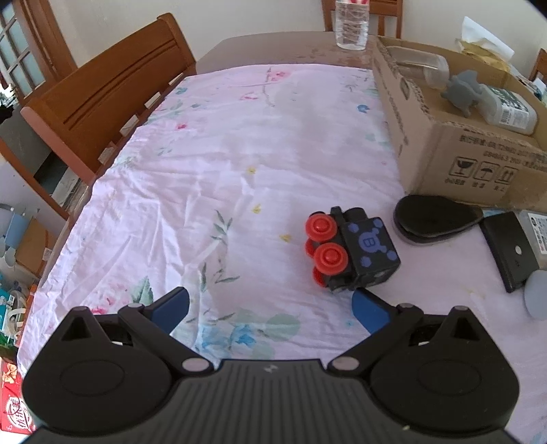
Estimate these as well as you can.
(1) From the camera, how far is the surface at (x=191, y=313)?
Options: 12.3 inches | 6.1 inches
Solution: 6.1 inches
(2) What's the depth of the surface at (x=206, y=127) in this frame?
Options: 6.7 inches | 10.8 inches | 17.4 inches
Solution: 10.8 inches
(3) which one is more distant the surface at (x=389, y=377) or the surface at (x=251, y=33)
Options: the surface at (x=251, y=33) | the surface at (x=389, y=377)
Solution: the surface at (x=251, y=33)
